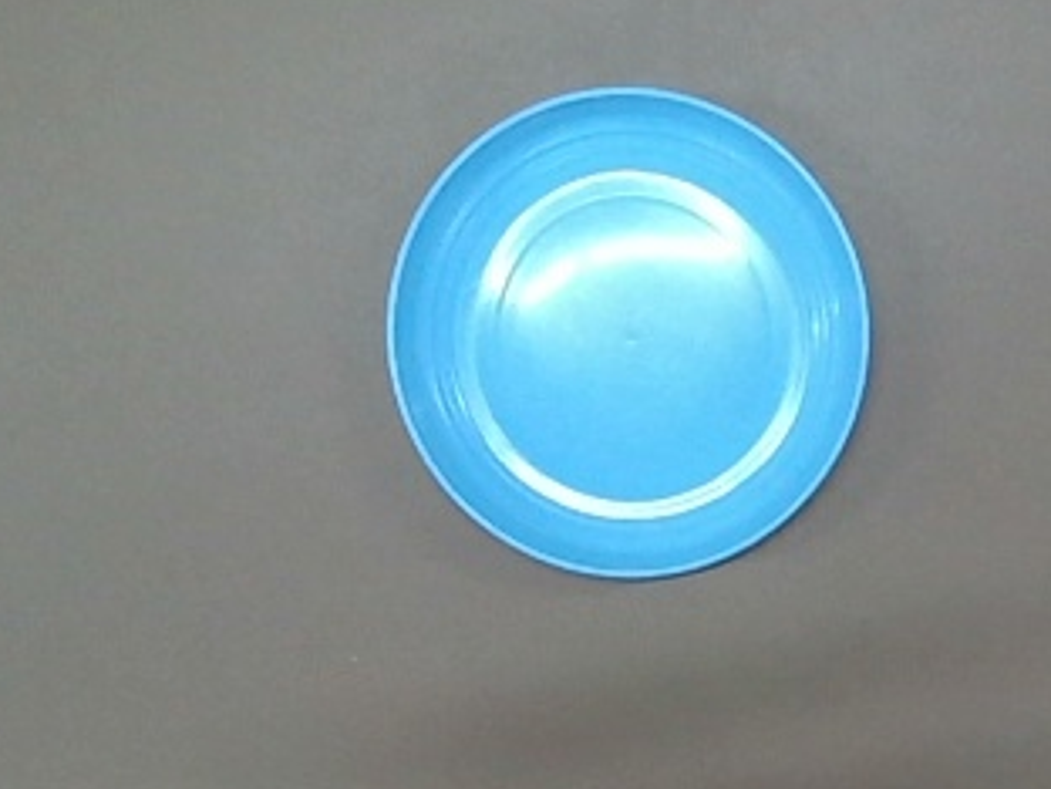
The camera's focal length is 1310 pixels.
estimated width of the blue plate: 197 mm
